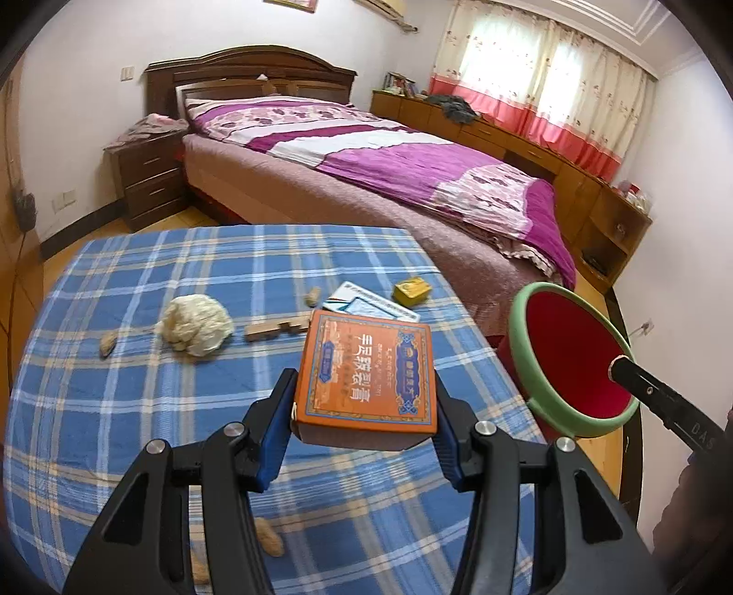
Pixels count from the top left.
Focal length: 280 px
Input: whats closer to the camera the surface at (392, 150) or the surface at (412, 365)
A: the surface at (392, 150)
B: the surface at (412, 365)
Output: B
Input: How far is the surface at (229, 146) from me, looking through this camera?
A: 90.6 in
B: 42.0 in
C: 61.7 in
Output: B
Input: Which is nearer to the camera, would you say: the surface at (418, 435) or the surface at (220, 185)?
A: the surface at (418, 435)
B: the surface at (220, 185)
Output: A
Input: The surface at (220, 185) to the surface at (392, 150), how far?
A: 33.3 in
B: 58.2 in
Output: A
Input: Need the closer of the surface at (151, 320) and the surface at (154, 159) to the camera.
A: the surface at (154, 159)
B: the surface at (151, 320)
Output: B
